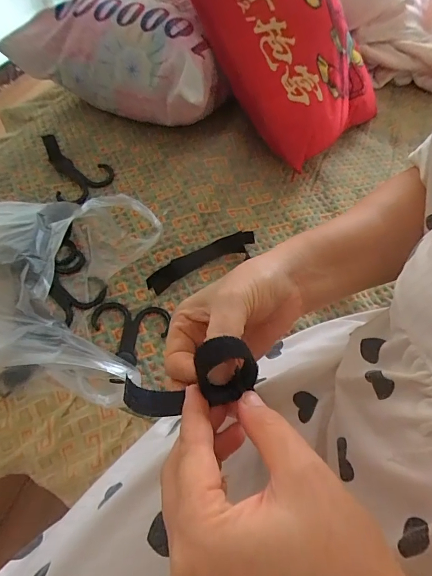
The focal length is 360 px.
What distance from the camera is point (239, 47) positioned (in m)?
0.52

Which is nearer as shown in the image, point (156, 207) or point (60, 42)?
point (156, 207)

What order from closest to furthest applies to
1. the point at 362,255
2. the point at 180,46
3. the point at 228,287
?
the point at 228,287, the point at 362,255, the point at 180,46

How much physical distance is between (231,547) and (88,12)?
70.8 centimetres

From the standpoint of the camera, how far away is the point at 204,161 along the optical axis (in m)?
0.56

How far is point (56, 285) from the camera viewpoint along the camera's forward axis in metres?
0.45

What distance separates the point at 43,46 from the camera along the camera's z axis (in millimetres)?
591

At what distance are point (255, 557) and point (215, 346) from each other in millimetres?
95

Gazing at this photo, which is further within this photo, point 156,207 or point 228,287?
point 156,207

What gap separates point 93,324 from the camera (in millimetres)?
430

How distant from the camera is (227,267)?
0.49 meters

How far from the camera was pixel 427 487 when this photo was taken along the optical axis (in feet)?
0.58

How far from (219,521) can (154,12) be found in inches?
25.64

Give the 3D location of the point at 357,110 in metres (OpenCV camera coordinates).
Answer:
(0.257, -0.322, 0.648)

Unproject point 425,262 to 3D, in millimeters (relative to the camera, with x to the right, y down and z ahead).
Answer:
(119, -14, 203)

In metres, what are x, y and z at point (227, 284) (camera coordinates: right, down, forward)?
(0.007, -0.002, 0.226)

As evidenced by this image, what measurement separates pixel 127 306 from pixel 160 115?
1.071 feet

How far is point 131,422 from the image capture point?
0.38 metres

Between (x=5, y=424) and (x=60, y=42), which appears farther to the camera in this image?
(x=60, y=42)

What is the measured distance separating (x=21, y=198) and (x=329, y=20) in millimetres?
543

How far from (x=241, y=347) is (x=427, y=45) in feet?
2.73

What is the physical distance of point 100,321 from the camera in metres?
0.43

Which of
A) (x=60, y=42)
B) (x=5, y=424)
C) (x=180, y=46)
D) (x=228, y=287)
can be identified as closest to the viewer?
(x=228, y=287)
